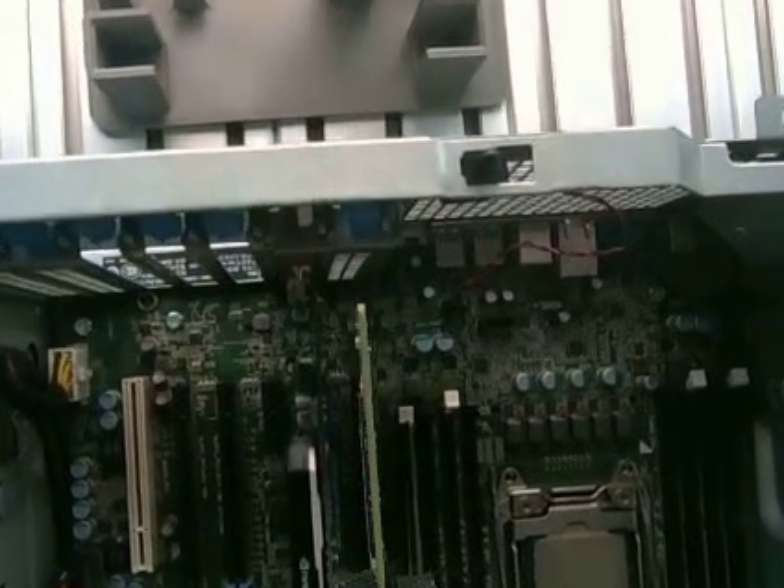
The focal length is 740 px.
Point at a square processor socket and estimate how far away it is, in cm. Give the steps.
Position in the image: (585, 574)
Endpoints: (535, 581), (635, 572)
Size in the image = √((635 − 535)² + (581 − 572)²) = 100 px
True size ≈ 4.7 cm
Distance = focal length × true size ÷ size in the image = 740 × 4.7 ÷ 100 = 34.8 cm
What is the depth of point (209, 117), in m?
0.358
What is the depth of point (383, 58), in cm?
36.4
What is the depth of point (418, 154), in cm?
19.5
